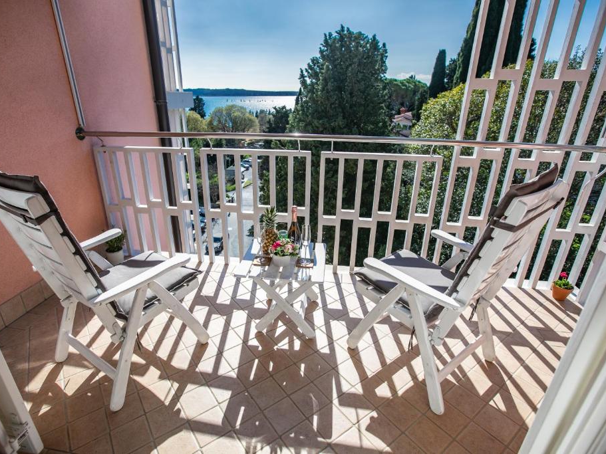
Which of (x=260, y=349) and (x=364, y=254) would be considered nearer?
(x=260, y=349)

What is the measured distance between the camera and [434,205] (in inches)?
105

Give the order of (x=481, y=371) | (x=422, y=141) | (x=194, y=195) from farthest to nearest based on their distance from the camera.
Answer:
1. (x=194, y=195)
2. (x=422, y=141)
3. (x=481, y=371)

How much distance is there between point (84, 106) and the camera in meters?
2.79

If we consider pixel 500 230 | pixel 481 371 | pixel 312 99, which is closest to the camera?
pixel 500 230

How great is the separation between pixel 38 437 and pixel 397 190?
2.51m

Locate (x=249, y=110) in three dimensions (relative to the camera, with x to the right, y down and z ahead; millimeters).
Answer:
(-1861, -4062, 11513)

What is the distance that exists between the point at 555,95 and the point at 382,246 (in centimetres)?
1014

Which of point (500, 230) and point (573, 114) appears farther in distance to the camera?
point (573, 114)

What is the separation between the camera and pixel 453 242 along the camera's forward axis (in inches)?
79.9

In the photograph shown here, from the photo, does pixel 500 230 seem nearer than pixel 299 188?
Yes

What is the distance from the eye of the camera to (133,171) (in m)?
2.81

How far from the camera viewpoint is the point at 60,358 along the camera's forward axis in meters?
1.85

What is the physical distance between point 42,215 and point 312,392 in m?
1.49

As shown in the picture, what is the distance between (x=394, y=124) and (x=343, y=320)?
11.6 metres

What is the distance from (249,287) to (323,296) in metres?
0.59

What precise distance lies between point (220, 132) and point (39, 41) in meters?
1.41

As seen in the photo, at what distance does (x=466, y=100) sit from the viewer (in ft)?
8.01

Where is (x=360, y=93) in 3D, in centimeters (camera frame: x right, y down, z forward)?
(184, -434, 1093)

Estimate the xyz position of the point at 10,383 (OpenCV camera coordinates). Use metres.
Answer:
(-1.15, 0.62, 1.26)

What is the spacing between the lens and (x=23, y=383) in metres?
1.73

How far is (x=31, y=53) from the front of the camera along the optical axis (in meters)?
2.23

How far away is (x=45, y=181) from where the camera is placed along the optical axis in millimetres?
2389
